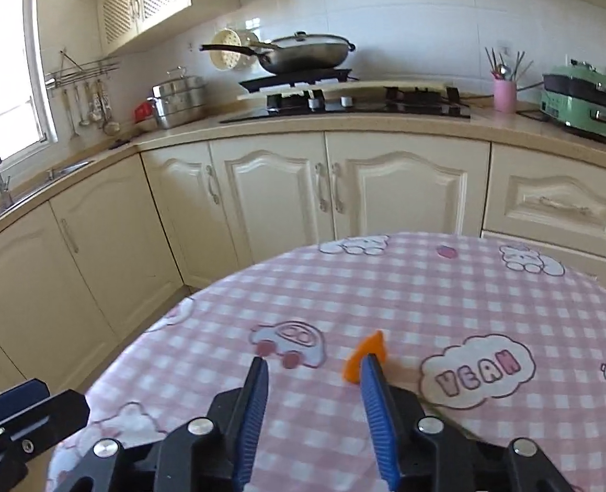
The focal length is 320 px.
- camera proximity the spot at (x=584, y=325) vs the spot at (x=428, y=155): spot at (x=584, y=325)
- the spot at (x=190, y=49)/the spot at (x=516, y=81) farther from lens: spot at (x=190, y=49)
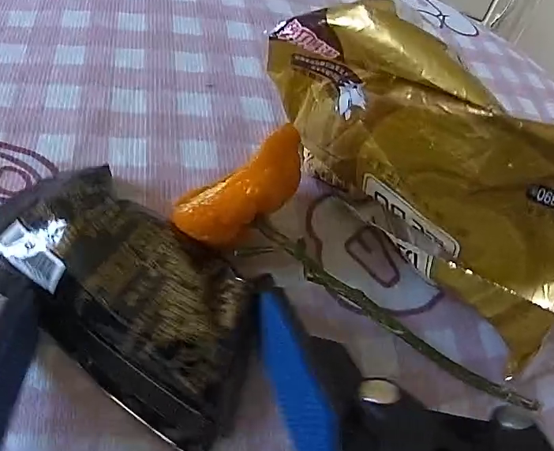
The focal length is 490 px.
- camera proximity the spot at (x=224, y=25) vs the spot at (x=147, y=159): spot at (x=147, y=159)
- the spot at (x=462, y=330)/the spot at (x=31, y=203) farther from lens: spot at (x=462, y=330)
